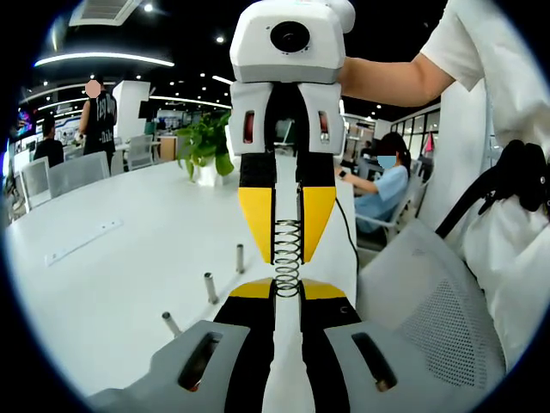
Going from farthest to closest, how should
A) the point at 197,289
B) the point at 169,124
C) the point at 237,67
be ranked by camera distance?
the point at 169,124 → the point at 197,289 → the point at 237,67

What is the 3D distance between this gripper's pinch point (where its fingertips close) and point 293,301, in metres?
0.177

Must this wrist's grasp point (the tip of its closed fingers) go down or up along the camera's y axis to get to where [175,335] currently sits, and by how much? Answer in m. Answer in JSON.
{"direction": "down", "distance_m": 0.107}

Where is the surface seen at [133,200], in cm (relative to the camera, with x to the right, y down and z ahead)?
(-52.1, -0.6, 48.1)

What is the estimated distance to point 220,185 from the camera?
28.70 inches

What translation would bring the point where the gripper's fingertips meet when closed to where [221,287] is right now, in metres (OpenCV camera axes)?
(-0.104, 0.082, 0.150)

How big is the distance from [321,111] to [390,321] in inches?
11.00

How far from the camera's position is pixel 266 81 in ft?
0.359

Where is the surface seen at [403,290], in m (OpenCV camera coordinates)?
(0.181, 0.131, 0.205)

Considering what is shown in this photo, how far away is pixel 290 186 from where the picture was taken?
0.854m

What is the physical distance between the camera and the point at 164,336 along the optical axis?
15.3 cm

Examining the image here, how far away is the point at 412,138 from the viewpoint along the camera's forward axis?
3697mm

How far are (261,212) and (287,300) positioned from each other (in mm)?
218

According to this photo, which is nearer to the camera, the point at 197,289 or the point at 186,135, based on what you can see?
the point at 197,289

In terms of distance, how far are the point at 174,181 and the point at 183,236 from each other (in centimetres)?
45.3

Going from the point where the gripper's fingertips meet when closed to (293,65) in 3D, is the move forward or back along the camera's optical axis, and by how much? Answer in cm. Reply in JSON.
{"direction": "back", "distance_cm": 2.4}

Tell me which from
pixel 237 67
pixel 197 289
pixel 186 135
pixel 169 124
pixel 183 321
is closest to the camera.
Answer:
pixel 237 67

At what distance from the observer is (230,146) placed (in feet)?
0.369

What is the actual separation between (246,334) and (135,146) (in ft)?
10.891

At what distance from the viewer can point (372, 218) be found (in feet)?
3.482

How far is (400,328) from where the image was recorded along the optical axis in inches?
6.48

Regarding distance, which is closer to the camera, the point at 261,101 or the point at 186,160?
the point at 261,101

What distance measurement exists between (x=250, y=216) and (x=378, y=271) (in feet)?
0.931

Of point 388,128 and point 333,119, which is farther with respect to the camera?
point 388,128

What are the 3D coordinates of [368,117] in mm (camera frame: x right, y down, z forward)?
(2952, -2930, 5293)

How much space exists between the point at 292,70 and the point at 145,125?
4243mm

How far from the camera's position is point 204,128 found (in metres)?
0.600
